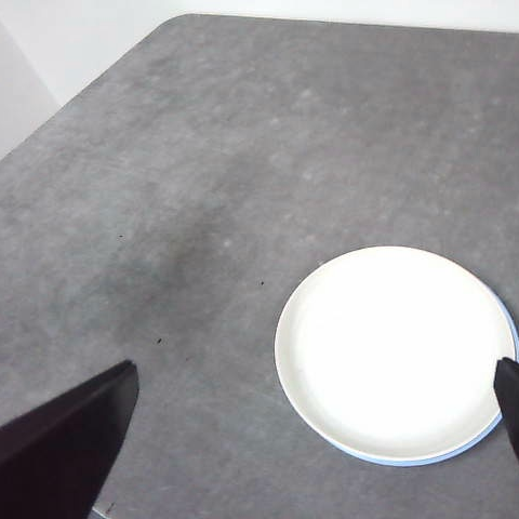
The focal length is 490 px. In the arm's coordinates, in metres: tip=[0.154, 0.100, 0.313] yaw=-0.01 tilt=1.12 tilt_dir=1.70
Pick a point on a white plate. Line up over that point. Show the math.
White plate: pixel (395, 345)
Where the gripper would land: below the picture
Offset right in the picture: about 0.000 m
Offset up in the picture: about 0.180 m
Picture right, in the arm's axes = (cos(yaw), sin(yaw)) = (cos(-0.01), sin(-0.01)) = (1.000, -0.010)
Picture up, in the arm's axes = (-sin(yaw), cos(yaw)) = (0.010, 1.000)
Move = offset right * picture right + offset up * picture up = 0.000 * (1.000, -0.010) + 0.180 * (0.010, 1.000) = (0.002, 0.180) m
Goal = tip + move = (0.154, 0.100) + (0.002, 0.180) = (0.156, 0.280) m
Distance to move = sqrt(0.002^2 + 0.180^2) = 0.180 m
Lined up to begin with (within 0.02 m)? 0.180 >= 0.02, so no
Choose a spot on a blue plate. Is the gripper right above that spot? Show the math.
Blue plate: pixel (437, 362)
Where the gripper would land: below the picture
Offset right in the picture: about 0.034 m
Offset up in the picture: about 0.158 m
Picture right, in the arm's axes = (cos(yaw), sin(yaw)) = (cos(-0.01), sin(-0.01)) = (1.000, -0.010)
Picture up, in the arm's axes = (-sin(yaw), cos(yaw)) = (0.010, 1.000)
Move = offset right * picture right + offset up * picture up = 0.034 * (1.000, -0.010) + 0.158 * (0.010, 1.000) = (0.036, 0.158) m
Goal = tip + move = (0.154, 0.100) + (0.036, 0.158) = (0.190, 0.258) m
Distance to move = sqrt(0.036^2 + 0.158^2) = 0.162 m
Lined up (within 0.02 m)? 0.162 >= 0.02, so no
